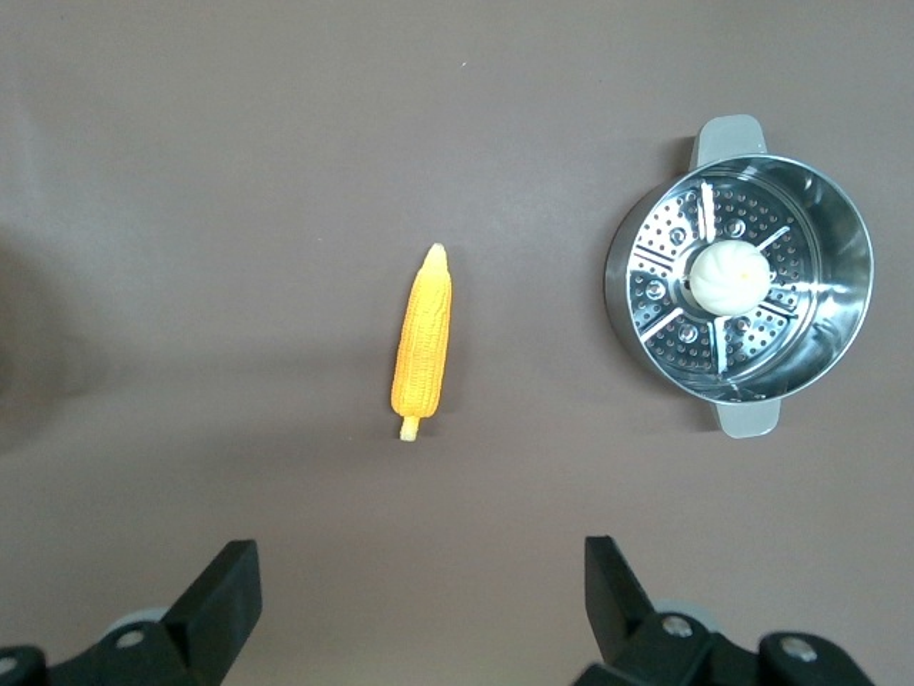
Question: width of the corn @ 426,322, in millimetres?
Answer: The corn @ 426,322 is approximately 47 millimetres in width.

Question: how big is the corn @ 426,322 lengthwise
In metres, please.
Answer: Measured along its longest side, the corn @ 426,322 is about 0.210 metres.

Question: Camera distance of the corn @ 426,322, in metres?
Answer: In camera coordinates, the corn @ 426,322 has a depth of 0.560 metres.

